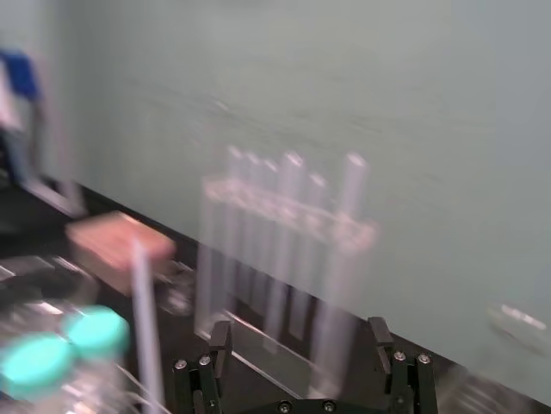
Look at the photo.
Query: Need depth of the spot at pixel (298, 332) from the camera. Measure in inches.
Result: approx. 16.4 inches
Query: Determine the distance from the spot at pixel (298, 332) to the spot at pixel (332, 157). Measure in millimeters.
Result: approx. 397 millimeters
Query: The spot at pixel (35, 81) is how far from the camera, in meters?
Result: approx. 0.560 meters
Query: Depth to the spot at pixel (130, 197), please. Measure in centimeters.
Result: approx. 116.7 centimeters
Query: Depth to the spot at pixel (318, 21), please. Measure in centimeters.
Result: approx. 63.9 centimeters
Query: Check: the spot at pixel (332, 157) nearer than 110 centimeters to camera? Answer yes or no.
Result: yes
